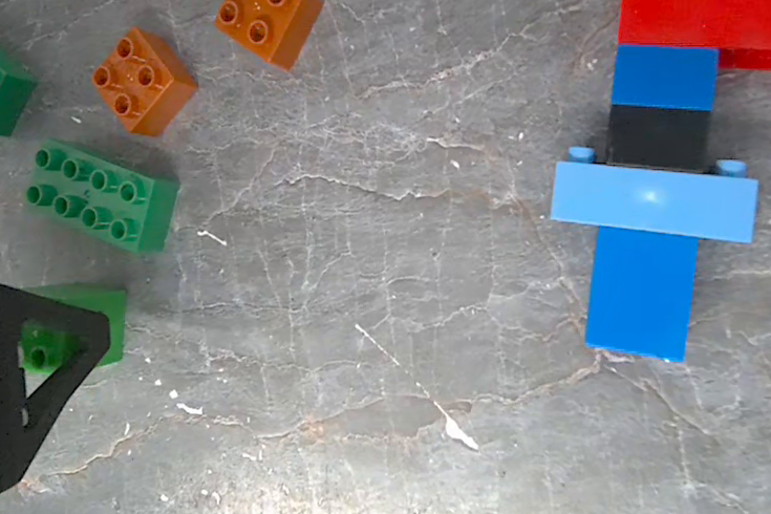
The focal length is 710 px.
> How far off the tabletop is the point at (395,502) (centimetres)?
0.0 cm
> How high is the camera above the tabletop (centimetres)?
27.9 cm
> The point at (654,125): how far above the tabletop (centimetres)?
3.2 cm
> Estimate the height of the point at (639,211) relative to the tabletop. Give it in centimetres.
3.3 cm
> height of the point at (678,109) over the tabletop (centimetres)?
3.2 cm
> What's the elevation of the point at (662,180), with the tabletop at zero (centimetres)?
3.2 cm
